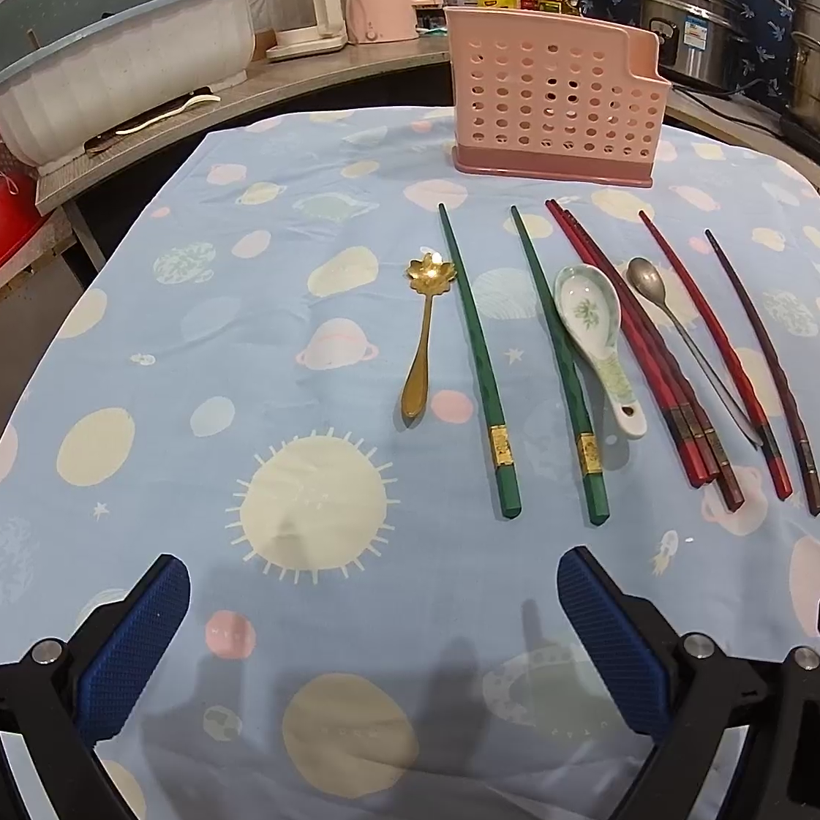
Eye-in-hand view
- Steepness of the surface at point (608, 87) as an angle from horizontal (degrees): 85 degrees
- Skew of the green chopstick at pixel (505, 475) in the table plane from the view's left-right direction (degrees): 86 degrees
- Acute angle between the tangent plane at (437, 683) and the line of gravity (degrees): 90 degrees
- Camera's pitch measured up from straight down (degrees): 36 degrees
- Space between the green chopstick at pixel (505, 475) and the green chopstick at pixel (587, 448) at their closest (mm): 25 millimetres
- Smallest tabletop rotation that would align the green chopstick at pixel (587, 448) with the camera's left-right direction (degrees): 84 degrees
